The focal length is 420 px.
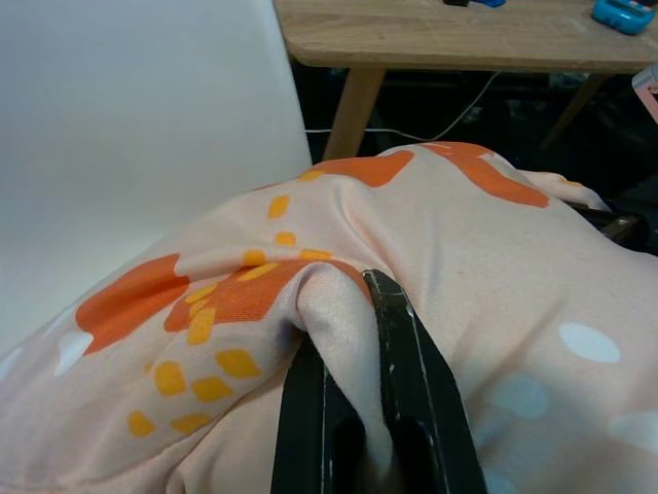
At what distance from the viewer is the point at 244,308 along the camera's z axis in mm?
86

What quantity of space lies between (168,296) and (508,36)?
0.566m

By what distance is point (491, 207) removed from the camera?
13.6cm

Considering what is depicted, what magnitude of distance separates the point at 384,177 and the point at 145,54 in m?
0.374

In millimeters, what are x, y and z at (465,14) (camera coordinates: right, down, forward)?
(172, -299, 539)

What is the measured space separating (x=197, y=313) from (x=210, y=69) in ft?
1.344

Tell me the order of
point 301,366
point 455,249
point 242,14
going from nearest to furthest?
1. point 301,366
2. point 455,249
3. point 242,14

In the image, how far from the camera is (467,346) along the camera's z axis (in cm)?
9.7

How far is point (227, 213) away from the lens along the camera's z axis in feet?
0.476

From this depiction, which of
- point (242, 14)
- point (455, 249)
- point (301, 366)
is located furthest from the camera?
point (242, 14)

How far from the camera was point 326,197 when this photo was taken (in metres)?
0.143

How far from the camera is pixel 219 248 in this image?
115 millimetres

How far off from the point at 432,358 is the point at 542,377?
32 mm

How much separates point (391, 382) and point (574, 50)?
0.614m

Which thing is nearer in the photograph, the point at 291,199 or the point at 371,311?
the point at 371,311

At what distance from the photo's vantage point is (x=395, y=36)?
478 millimetres

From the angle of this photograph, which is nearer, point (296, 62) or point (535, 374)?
point (535, 374)

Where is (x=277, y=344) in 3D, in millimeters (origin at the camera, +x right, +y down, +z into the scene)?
(-11, 20, 86)

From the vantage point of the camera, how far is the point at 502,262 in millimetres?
115

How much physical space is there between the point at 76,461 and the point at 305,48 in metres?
0.425

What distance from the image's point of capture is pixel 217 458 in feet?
0.295

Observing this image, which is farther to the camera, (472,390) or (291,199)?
(291,199)

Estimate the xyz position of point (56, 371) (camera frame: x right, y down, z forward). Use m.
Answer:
(-0.076, 0.035, 0.114)
